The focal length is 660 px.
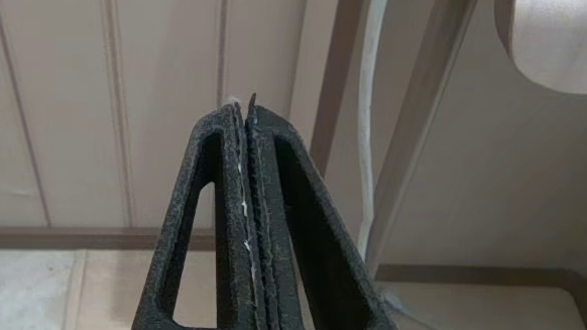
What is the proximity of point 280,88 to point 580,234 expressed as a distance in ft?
1.544

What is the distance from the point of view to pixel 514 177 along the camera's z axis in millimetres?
852

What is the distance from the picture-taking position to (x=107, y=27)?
0.679 metres

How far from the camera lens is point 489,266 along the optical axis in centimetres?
100.1

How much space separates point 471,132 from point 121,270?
502mm

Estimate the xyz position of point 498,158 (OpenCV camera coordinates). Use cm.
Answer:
(23.6, -0.8, 82.4)

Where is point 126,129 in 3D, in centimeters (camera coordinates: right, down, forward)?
(-20.7, -4.4, 79.2)

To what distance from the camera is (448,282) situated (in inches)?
38.92

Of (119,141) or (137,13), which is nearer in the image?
(137,13)

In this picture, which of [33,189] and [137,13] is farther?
[33,189]

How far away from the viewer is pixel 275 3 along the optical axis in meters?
0.686

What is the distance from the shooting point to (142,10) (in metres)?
0.671

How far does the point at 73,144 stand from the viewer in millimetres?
798

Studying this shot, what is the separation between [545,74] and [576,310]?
80.2 cm

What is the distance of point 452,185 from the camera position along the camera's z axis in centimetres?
85.6

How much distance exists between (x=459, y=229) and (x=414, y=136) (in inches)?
19.30

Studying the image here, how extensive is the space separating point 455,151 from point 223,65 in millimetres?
291

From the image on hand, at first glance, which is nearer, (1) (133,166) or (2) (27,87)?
(2) (27,87)

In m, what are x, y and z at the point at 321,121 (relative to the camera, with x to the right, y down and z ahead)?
(0.025, -0.043, 0.667)

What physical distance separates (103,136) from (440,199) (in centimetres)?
43.3

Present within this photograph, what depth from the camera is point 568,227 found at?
3.090 feet
